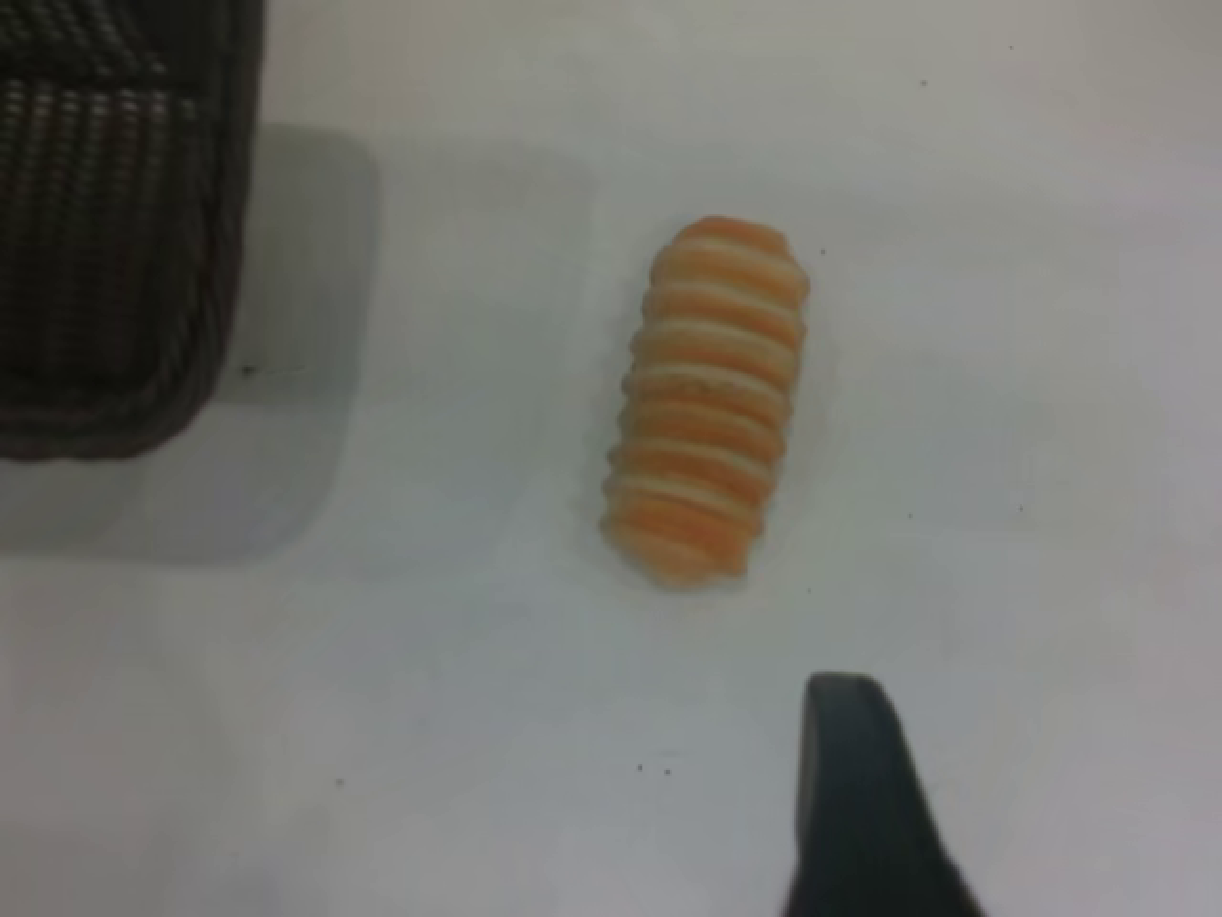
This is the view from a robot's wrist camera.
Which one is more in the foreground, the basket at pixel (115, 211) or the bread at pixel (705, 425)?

bread

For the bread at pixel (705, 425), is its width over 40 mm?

Yes

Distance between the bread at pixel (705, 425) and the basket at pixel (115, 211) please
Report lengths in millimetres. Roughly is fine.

264

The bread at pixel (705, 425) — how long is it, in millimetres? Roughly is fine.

145

